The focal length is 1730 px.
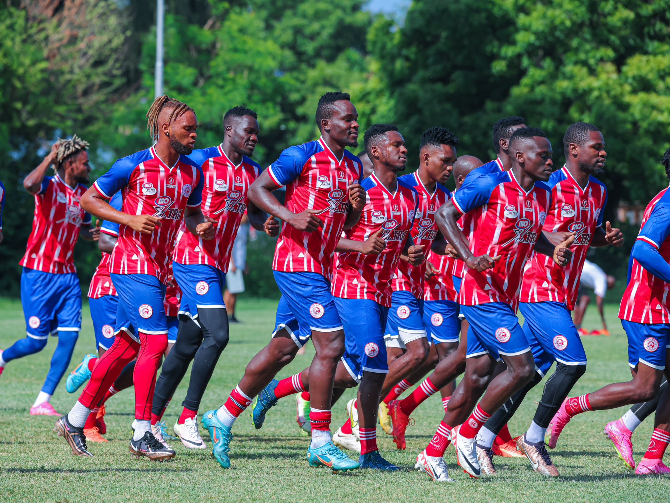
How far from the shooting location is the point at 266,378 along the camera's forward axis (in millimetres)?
13757

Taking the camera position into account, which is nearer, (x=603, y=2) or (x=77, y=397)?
(x=77, y=397)

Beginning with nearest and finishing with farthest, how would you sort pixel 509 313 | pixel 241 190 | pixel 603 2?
1. pixel 509 313
2. pixel 241 190
3. pixel 603 2

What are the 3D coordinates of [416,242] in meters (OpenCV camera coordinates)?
(0.74, -0.09, 15.77)

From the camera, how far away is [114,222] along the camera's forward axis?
12.6 m

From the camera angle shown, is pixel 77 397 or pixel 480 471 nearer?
pixel 480 471

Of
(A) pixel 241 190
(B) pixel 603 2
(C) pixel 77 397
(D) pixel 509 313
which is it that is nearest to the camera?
(D) pixel 509 313

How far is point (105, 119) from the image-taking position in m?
66.4

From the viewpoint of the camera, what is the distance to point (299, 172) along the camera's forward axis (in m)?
13.0

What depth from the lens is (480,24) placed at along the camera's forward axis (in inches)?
2379

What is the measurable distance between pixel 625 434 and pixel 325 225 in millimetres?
2990

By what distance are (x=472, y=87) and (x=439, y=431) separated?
5100 centimetres

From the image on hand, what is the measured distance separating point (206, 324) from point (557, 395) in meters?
2.76

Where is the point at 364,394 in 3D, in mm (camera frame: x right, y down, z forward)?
(217, 1072, 12954)

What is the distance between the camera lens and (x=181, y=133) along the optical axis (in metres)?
13.2

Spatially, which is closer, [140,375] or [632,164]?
[140,375]

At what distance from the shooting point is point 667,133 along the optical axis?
5624 cm

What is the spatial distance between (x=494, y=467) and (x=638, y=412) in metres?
1.52

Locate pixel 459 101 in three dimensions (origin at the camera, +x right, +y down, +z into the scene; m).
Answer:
(4.53, -5.46, 63.04)

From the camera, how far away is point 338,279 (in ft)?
44.5

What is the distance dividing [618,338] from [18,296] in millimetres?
25459

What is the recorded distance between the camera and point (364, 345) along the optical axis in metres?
12.9

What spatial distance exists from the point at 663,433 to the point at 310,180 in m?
3.28
